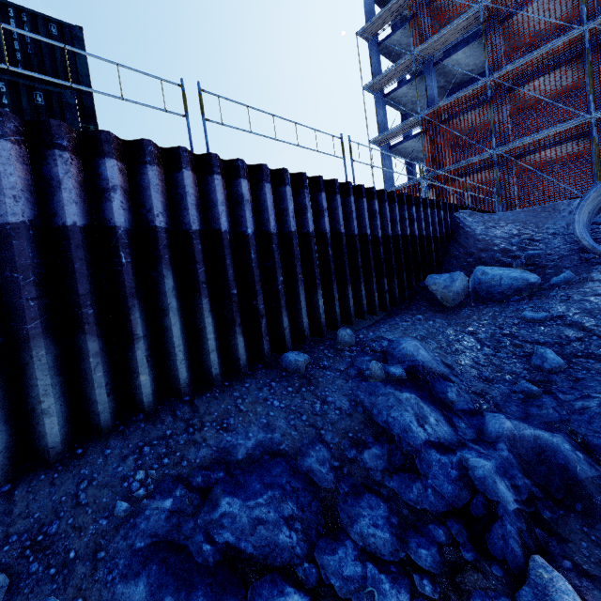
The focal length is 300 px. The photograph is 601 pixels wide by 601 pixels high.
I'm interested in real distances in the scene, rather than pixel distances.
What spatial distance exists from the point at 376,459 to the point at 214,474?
6.43 feet

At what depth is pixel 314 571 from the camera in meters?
2.77

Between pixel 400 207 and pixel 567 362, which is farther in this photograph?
pixel 400 207

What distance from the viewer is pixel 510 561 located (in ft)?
9.42

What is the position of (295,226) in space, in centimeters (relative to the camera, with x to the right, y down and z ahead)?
(-10, -146, 596)

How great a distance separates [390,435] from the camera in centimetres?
397

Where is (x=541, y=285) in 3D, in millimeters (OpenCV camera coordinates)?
(6319, -382, 7883)

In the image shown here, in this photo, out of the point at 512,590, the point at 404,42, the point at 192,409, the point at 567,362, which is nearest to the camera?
the point at 512,590

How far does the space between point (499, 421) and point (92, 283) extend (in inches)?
220

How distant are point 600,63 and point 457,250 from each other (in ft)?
49.4

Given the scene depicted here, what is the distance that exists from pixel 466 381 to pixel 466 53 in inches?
965

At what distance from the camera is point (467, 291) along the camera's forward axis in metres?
8.05

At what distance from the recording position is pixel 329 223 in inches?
268

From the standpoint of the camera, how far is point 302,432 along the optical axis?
13.3ft

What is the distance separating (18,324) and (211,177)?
3.20 m

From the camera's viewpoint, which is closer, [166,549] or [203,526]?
[166,549]

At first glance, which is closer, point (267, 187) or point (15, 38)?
point (267, 187)

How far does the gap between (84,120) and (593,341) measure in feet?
40.8

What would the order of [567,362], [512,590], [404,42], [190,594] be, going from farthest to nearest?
1. [404,42]
2. [567,362]
3. [512,590]
4. [190,594]

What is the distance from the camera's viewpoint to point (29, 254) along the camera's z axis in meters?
3.34

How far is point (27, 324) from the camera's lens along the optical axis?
3.29 m

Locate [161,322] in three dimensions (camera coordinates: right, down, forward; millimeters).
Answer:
(-1977, 315, 4289)

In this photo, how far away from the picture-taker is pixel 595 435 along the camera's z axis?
380 centimetres
